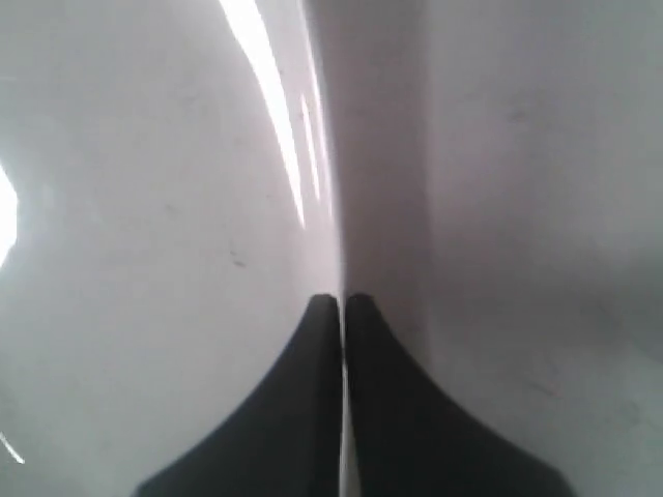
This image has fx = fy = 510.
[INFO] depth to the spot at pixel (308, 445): 0.073 m.
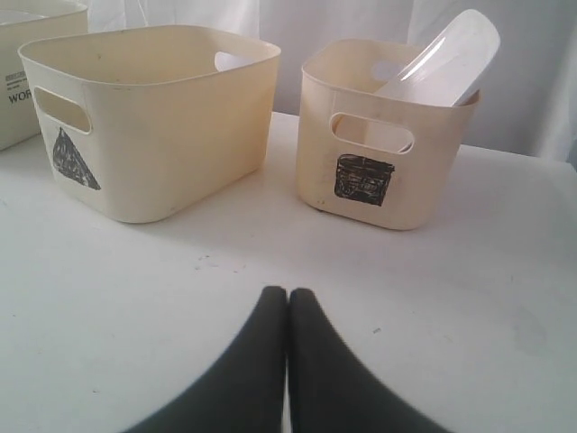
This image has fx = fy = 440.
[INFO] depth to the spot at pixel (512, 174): 0.588 m.
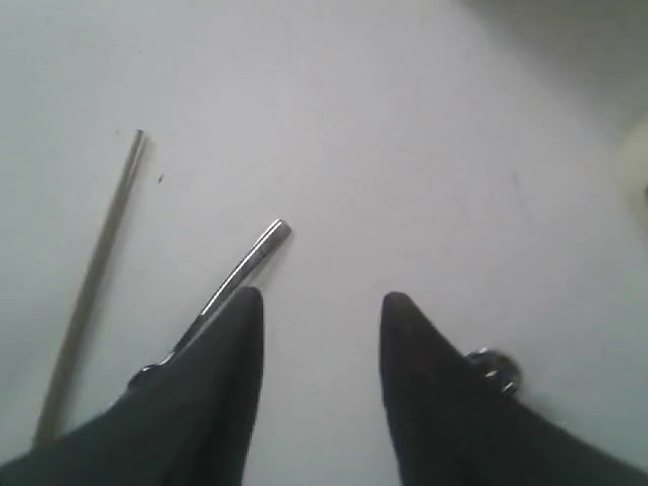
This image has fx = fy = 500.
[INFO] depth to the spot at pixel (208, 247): 0.306 m.
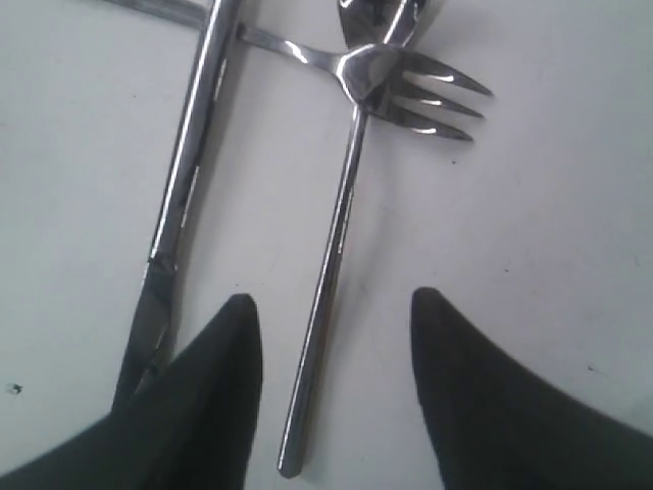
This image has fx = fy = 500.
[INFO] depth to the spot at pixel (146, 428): 0.070 m.
